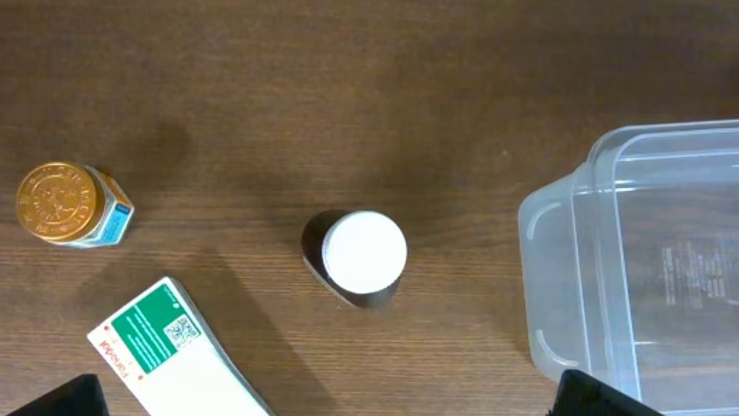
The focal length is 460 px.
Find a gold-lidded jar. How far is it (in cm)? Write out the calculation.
Location: (59, 193)
Opposite edges: (16, 203), (103, 203)
Apparent size = 103 − 16 = 87 px
Physical size ≈ 4.0 cm
Depth = focal length × physical size / apparent size = 460 × 4.0 / 87 = 21.1 cm
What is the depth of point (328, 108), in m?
0.29
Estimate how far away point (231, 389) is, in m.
0.24
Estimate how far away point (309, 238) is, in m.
0.28
